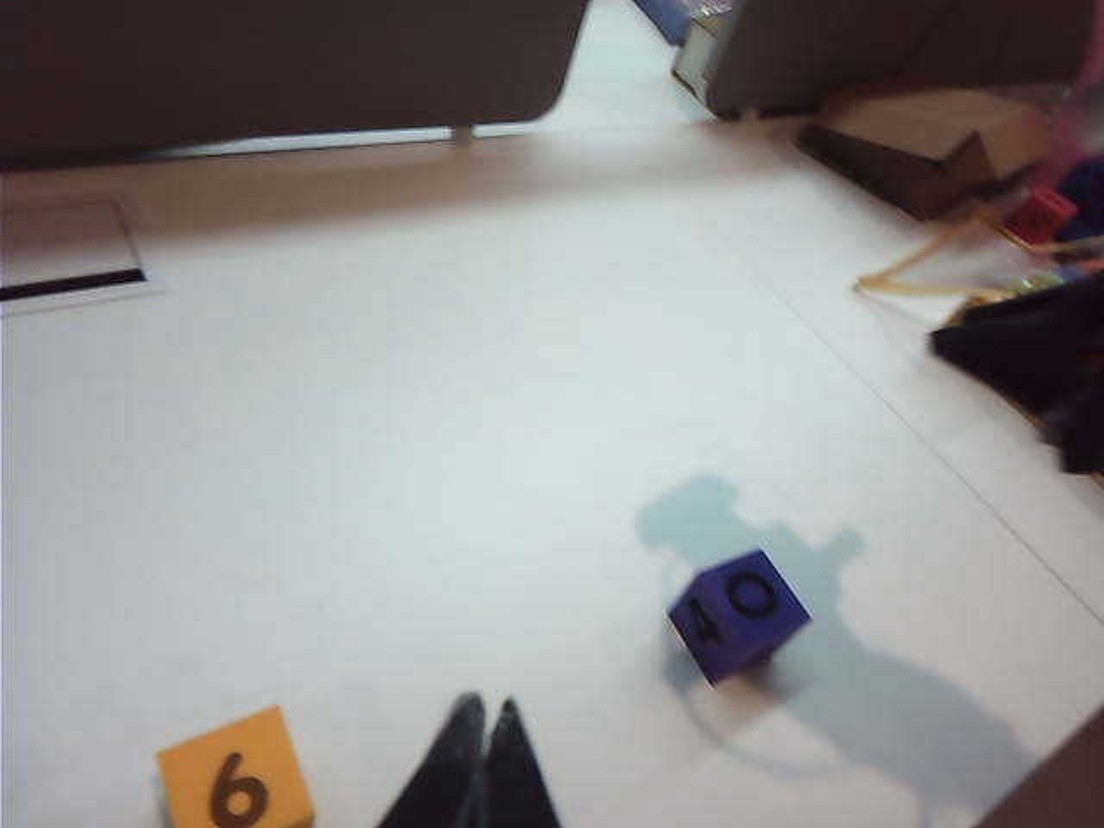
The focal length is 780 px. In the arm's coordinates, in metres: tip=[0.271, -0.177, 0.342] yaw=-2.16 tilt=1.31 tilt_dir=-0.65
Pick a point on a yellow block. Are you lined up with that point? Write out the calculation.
Yellow block: pixel (235, 778)
Spot straight below the gripper: below the image
Offset right in the image ≈ -0.070 m
Offset up in the image ≈ 0.085 m
Image right, in the arm's axes = (cos(yaw), sin(yaw)) = (cos(-2.16), sin(-2.16)) = (-0.556, -0.831)
Image up, in the arm's axes = (-sin(yaw), cos(yaw)) = (0.831, -0.556)
Move = offset right * image right + offset up * image up = -0.070 * (-0.556, -0.831) + 0.085 * (0.831, -0.556) = (0.110, 0.011) m
Target = tip + move = (0.271, -0.177) + (0.110, 0.011) = (0.381, -0.166) m
Distance to move = sqrt(0.110^2 + 0.011^2) = 0.111 m
Lined up (within 0.02 m)? 0.111 >= 0.02, so no
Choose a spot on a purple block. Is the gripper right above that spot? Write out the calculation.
Purple block: pixel (740, 608)
Spot straight below the gripper: below the image
Offset right in the image ≈ 0.170 m
Offset up in the image ≈ 0.204 m
Image right, in the arm's axes = (cos(yaw), sin(yaw)) = (cos(-2.16), sin(-2.16)) = (-0.556, -0.831)
Image up, in the arm's axes = (-sin(yaw), cos(yaw)) = (0.831, -0.556)
Move = offset right * image right + offset up * image up = 0.170 * (-0.556, -0.831) + 0.204 * (0.831, -0.556) = (0.075, -0.255) m
Target = tip + move = (0.271, -0.177) + (0.075, -0.255) = (0.346, -0.432) m
Distance to move = sqrt(0.075^2 + (-0.255)^2) = 0.266 m
Lined up (within 0.02 m)? 0.266 >= 0.02, so no
